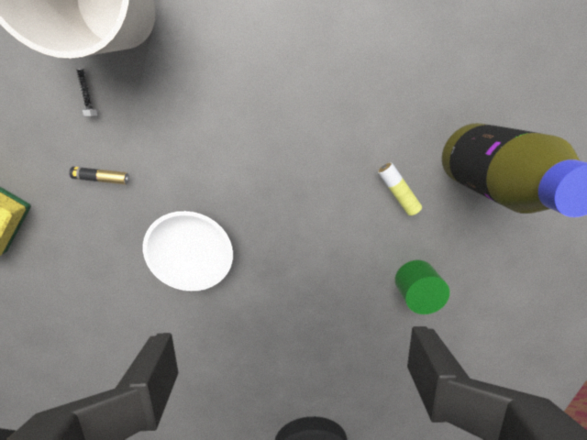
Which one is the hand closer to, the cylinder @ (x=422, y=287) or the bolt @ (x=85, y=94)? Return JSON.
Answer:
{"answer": "cylinder"}
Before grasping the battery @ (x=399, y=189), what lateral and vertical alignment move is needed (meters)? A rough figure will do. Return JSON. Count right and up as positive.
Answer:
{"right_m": 0.09, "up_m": 0.02}
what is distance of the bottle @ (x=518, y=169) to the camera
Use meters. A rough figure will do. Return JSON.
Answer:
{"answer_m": 0.21}
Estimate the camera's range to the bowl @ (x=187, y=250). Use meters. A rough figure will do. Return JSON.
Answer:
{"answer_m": 0.31}
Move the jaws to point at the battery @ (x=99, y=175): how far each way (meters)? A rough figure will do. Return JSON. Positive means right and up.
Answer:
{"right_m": -0.16, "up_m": 0.03}
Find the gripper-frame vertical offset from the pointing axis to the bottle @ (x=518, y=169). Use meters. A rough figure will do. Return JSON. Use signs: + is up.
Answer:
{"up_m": 0.05}
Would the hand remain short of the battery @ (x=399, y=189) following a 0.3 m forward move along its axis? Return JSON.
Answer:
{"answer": false}
